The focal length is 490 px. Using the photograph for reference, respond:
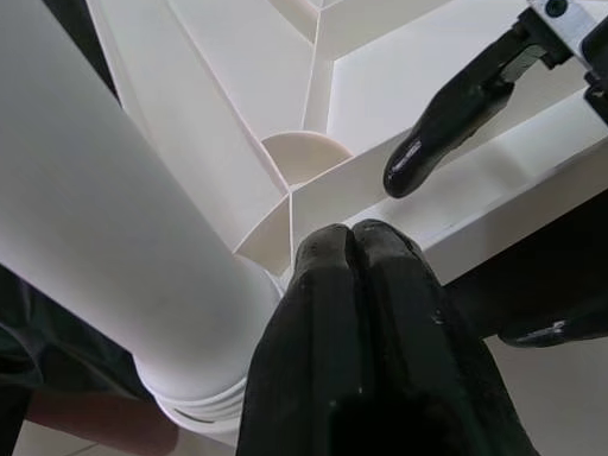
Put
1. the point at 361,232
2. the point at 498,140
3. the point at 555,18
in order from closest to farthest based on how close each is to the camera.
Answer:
the point at 361,232, the point at 555,18, the point at 498,140

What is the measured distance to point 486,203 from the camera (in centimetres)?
20.3

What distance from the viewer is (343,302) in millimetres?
64

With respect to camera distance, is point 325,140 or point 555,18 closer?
point 555,18

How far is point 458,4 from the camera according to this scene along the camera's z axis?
28.5 centimetres

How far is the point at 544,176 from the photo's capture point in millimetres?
188

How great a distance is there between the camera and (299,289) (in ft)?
0.22

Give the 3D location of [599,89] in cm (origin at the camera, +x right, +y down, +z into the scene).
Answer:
(8.5, -4.0, 13.6)

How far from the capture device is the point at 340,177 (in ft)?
0.65

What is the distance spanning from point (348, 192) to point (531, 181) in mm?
75

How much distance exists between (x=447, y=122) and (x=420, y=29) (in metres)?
0.14

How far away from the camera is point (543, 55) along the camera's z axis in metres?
0.15

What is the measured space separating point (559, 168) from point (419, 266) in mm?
144

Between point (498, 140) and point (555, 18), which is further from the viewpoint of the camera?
point (498, 140)

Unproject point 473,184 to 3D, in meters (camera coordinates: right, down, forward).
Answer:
(0.074, -0.019, 0.210)

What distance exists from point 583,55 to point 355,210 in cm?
11.0

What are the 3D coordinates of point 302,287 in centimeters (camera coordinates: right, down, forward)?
(0.0, 0.8, 6.8)

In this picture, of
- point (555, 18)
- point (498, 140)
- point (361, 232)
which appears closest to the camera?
point (361, 232)

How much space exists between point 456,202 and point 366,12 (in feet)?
0.43

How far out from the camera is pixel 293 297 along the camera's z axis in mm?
69

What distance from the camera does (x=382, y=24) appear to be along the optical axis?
0.914ft
